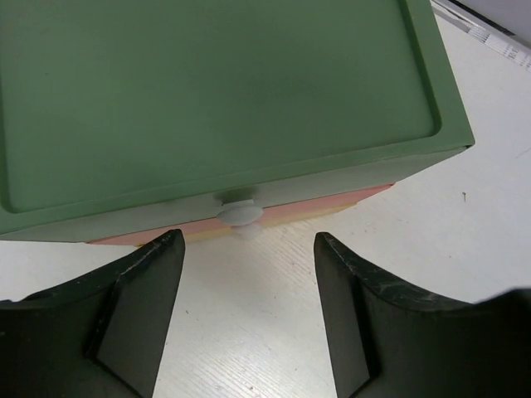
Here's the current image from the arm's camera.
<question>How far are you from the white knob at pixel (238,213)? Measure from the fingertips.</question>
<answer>1.3 cm</answer>
